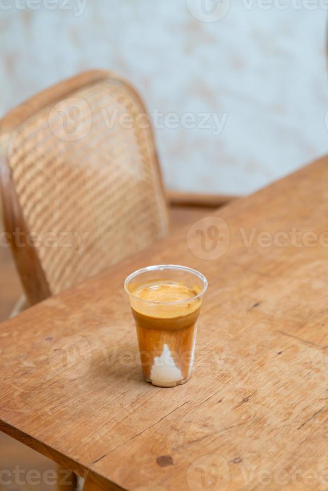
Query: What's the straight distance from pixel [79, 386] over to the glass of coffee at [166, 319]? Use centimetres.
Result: Best guess: 11.2 centimetres.
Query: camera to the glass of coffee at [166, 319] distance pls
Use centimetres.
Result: The glass of coffee at [166, 319] sits about 95.4 centimetres away.
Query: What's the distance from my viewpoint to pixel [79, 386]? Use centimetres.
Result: Approximately 97.7 centimetres.
